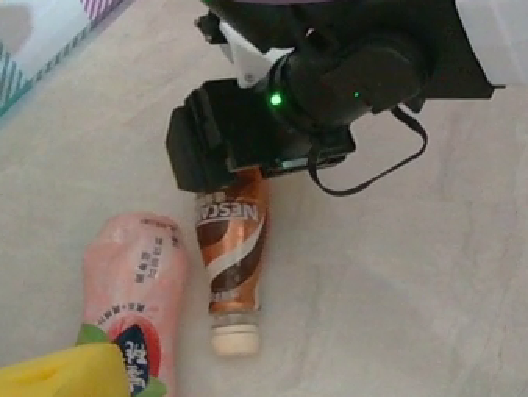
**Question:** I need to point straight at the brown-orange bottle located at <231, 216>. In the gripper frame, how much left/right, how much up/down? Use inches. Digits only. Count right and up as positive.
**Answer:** [-3.3, -6.5]

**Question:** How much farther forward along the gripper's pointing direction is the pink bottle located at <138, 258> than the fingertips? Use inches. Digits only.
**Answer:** 10.5

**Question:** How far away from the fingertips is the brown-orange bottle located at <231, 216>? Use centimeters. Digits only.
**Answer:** 35.4

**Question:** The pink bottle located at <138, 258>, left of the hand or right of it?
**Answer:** left

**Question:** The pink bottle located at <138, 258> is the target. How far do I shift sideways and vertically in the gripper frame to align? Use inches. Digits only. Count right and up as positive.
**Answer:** [-5.6, -6.9]

